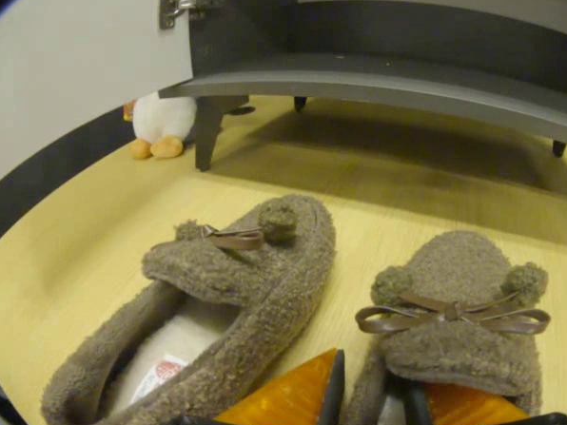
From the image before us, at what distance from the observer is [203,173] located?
1.159 feet

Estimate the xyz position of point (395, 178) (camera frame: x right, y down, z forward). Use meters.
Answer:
(0.113, -0.041, 0.294)

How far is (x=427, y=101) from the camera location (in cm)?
17.5

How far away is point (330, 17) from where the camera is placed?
0.391m

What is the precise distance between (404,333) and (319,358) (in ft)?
0.162

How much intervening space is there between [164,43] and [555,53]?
0.483 metres

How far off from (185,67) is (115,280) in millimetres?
231

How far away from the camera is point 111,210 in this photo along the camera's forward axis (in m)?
0.317

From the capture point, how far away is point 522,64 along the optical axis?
0.278m

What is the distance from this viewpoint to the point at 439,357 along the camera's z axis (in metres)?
0.081

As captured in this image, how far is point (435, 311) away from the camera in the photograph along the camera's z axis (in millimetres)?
100

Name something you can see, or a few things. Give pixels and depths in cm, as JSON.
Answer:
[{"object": "shoe cabinet", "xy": [420, 98], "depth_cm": 17.6}, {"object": "white plush toy", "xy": [162, 122], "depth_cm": 40.4}]

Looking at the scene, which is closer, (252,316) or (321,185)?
(252,316)

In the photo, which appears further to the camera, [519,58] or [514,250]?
[519,58]

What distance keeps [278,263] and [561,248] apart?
239 millimetres

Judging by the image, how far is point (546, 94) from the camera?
214 mm

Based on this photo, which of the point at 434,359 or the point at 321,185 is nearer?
the point at 434,359

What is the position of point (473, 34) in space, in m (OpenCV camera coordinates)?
(0.238, -0.297, 0.296)
